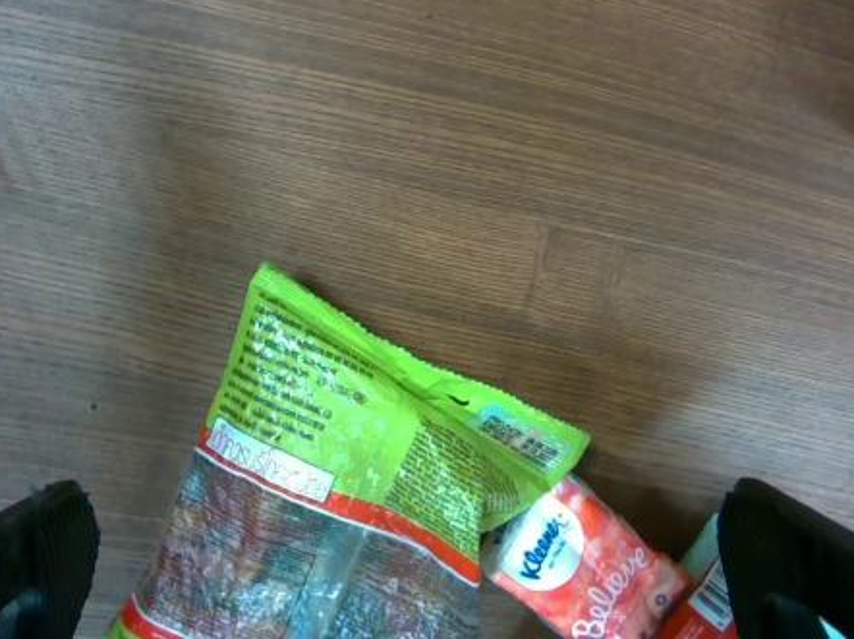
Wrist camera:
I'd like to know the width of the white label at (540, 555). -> 0.03 m
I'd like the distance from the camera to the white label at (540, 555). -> 0.24 m
